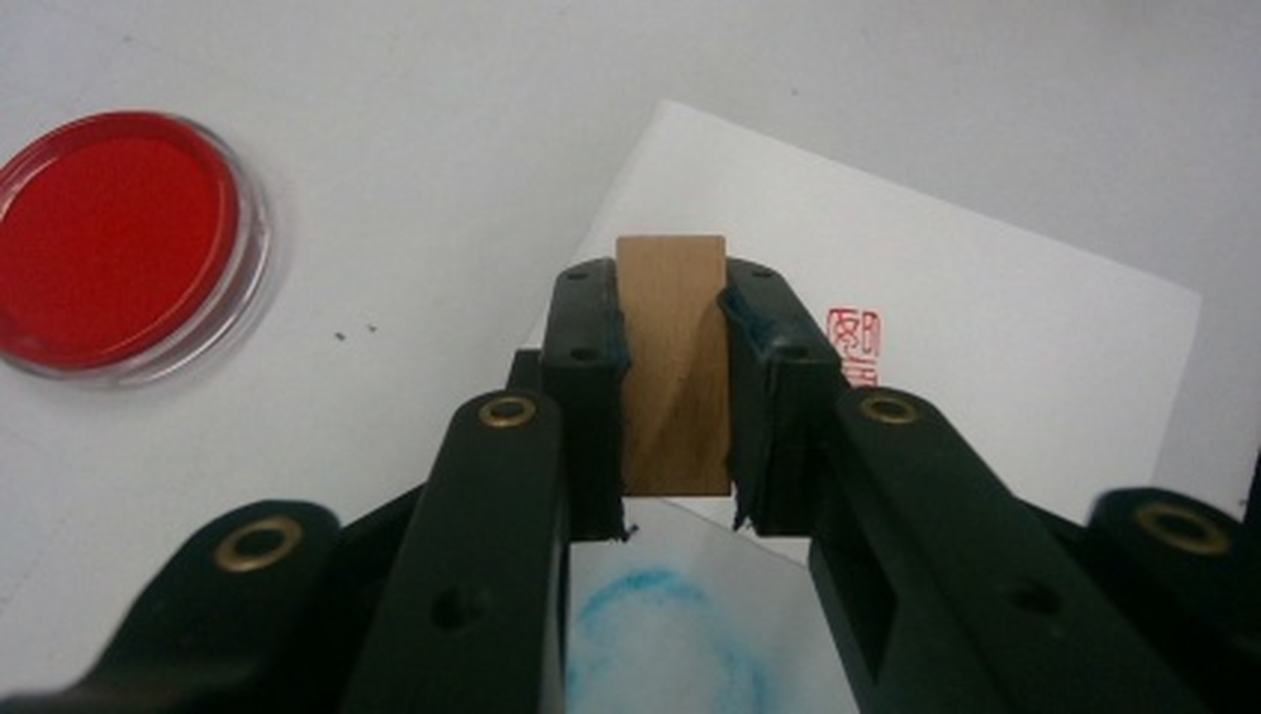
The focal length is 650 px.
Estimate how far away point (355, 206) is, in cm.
18.6
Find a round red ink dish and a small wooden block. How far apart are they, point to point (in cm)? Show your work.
Round red ink dish: pixel (132, 227), depth ≈ 17.5 cm
Small wooden block: pixel (670, 269), depth ≈ 10.1 cm
Difference across the image ≈ 14.4 cm
Depth difference = 17.5 - 10.1 = 7.4 cm
Distance = √(difference across the image² + depth difference²) = √(14.4² + 7.4²) = 16.2 cm
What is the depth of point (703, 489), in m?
0.100
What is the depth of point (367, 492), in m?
0.164
